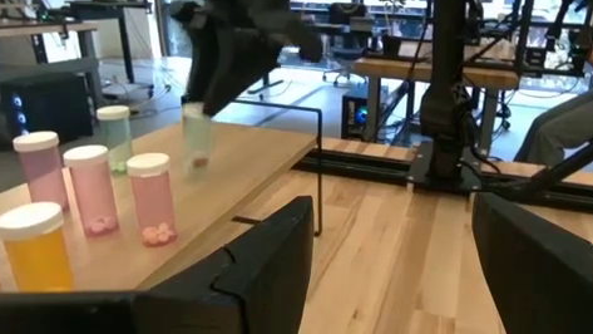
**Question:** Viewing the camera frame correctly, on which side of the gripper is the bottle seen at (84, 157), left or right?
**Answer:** left

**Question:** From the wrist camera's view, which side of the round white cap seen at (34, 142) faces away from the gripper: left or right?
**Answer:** left

